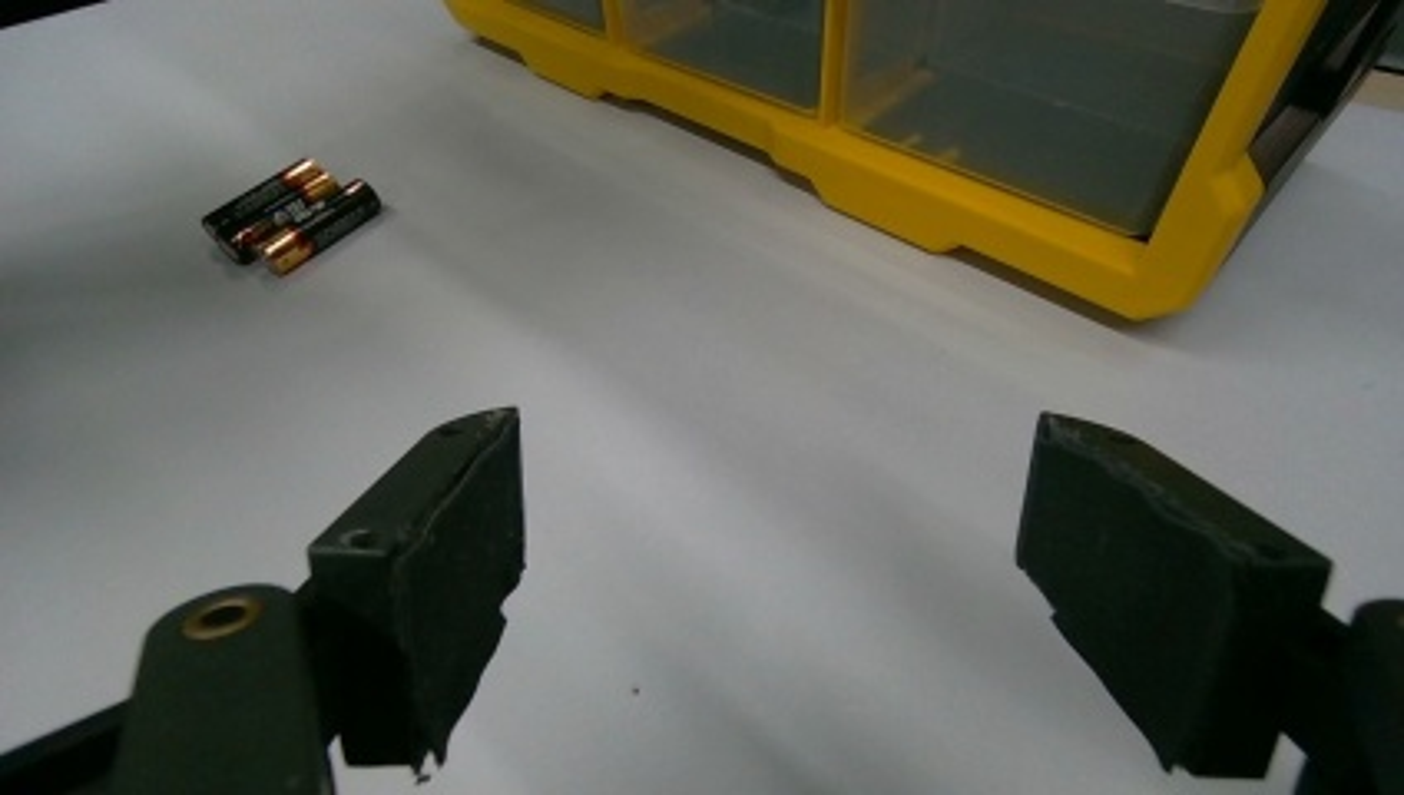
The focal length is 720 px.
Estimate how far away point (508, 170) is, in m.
0.311
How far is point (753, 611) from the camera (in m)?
0.168
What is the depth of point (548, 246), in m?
0.270
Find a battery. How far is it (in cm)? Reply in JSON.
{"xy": [352, 207], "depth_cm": 28.4}
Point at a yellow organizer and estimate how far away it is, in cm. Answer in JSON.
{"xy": [1071, 137], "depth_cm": 21.2}
